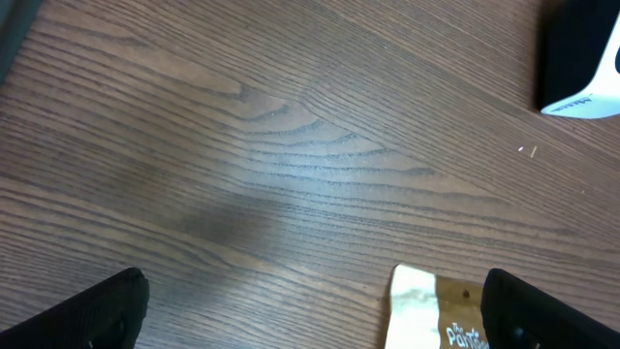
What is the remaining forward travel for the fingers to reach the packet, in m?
Along the tool axis, the packet sits beyond the tool tip by 0.119 meters.

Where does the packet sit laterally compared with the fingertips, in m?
The lateral move that lines the hand up with the packet is 0.110 meters right.

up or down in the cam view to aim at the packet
In the camera picture, the jaws need to travel toward the packet by going down.

